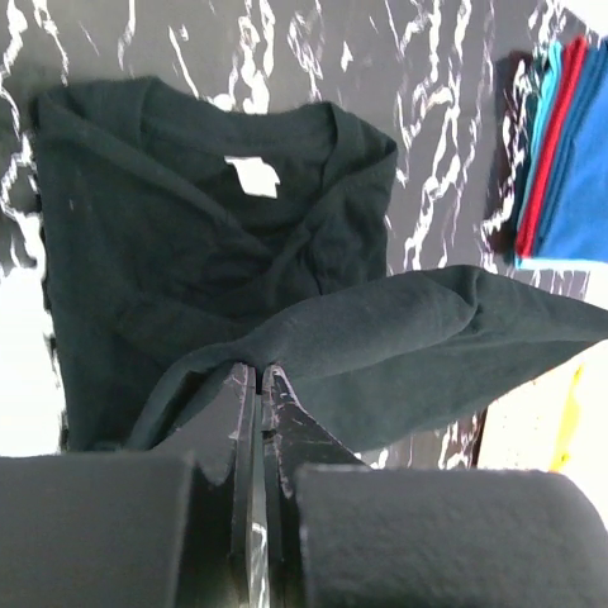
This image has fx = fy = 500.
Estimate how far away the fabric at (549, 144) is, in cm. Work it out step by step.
Physical size: about 21.4 cm
Edges: (520, 256), (578, 37)
Size in pixels = sqrt((578 - 520)^2 + (256 - 37)^2) = 227 px
Depth = focal length * physical size / size in pixels = 500 * 21.4 / 227 = 47.1 cm
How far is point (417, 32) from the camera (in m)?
0.383
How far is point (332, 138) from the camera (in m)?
0.348
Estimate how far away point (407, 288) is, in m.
0.223
